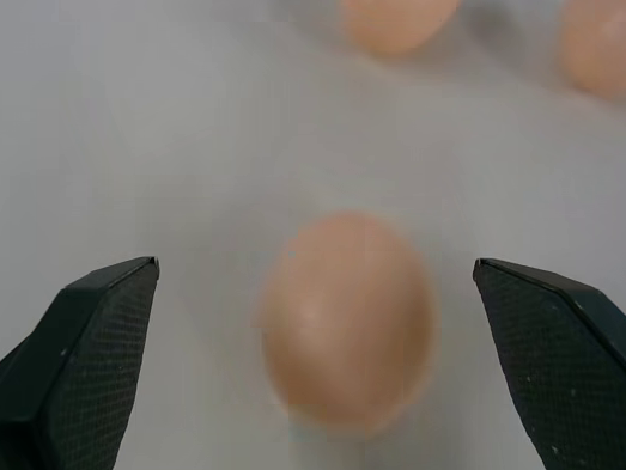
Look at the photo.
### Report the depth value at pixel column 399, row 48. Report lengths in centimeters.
17.3 cm

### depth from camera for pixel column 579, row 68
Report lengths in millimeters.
169 mm

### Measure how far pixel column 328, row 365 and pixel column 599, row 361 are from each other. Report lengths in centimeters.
5.4 cm

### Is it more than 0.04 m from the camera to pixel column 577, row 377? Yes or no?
yes

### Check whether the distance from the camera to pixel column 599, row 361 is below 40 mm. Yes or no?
no

